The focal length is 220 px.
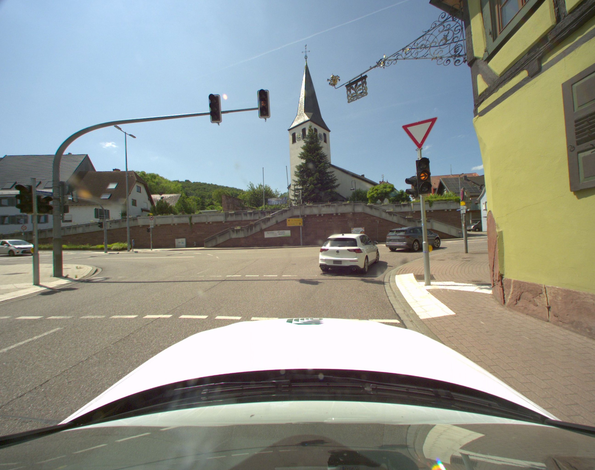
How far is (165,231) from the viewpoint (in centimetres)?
3263

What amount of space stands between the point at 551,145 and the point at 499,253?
1777mm

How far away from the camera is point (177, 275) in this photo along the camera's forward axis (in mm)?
8484

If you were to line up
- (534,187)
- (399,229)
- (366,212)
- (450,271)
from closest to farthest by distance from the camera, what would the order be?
(534,187)
(450,271)
(399,229)
(366,212)

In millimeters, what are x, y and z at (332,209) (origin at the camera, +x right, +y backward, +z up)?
(3993, -28968, 3088)

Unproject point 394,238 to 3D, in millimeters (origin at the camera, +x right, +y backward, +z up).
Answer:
(5999, -14337, -309)

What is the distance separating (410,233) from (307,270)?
341 inches

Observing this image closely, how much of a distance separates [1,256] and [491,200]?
3536cm

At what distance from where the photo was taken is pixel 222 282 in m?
7.05

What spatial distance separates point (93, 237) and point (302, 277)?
39.0 m

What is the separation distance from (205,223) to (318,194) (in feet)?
57.4

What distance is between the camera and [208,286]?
6562 mm

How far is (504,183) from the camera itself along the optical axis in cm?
376

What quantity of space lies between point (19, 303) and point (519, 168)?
10699 millimetres

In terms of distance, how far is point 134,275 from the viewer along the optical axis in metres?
8.70

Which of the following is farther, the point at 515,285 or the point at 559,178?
the point at 515,285

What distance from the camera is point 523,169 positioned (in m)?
3.42

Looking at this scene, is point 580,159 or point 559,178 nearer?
point 580,159

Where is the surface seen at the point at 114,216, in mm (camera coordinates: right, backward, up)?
(-31029, -36841, 2730)

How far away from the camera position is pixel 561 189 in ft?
9.61

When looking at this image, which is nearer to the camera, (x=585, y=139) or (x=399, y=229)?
(x=585, y=139)

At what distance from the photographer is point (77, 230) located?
32.0m

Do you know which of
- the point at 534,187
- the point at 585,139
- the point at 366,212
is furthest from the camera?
the point at 366,212
